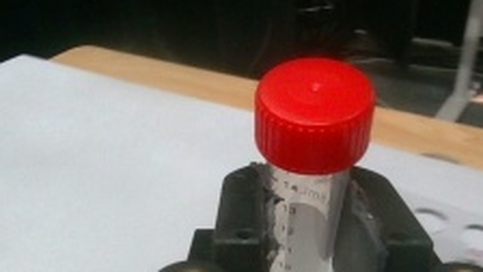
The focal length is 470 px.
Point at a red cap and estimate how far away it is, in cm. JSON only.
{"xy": [315, 91], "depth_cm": 6.9}
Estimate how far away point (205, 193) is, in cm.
36.5
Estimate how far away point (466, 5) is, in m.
1.956
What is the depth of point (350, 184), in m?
0.085
